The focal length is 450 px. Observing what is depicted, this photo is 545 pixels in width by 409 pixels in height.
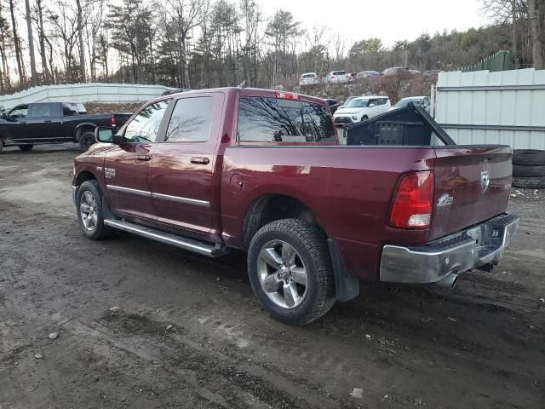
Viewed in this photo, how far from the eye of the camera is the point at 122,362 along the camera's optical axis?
10.2ft

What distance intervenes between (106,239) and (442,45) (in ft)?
221

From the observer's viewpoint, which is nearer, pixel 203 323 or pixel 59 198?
pixel 203 323

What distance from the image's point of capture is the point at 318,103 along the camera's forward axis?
495 cm

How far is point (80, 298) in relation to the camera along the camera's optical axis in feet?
13.9

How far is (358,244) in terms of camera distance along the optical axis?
3068mm

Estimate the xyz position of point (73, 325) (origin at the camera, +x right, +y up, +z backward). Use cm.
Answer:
(-162, -99, -368)

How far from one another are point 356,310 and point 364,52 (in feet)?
243

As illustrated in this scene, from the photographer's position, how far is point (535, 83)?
9195mm

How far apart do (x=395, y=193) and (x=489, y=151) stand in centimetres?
100

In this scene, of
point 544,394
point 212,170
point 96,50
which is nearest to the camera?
point 544,394

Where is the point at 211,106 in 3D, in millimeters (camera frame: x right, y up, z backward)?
(-579, 935, -4309)

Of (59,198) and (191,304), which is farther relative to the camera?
(59,198)

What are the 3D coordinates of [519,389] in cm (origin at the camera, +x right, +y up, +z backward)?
(149, -112, -274)

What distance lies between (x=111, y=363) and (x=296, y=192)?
177cm

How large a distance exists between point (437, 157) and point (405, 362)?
1.39m

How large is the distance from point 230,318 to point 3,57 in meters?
60.6

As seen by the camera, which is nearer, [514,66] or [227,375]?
[227,375]

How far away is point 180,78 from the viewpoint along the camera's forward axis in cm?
6319

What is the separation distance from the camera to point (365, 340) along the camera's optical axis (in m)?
3.38

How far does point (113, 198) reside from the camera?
18.1 ft

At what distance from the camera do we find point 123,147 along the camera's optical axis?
521 cm

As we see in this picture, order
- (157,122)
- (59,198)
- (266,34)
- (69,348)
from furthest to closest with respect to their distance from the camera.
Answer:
(266,34)
(59,198)
(157,122)
(69,348)
